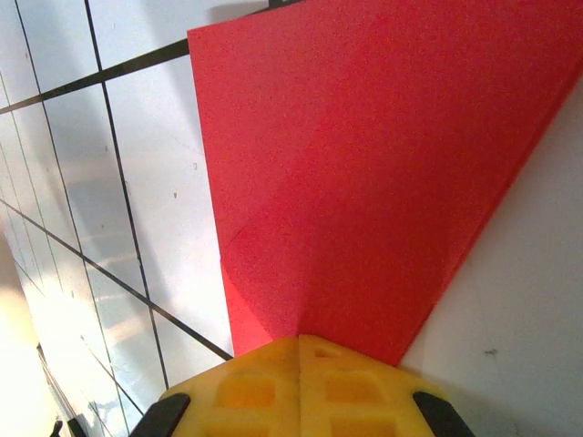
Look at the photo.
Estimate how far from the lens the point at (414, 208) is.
60mm
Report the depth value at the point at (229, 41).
81mm
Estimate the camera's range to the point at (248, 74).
79mm
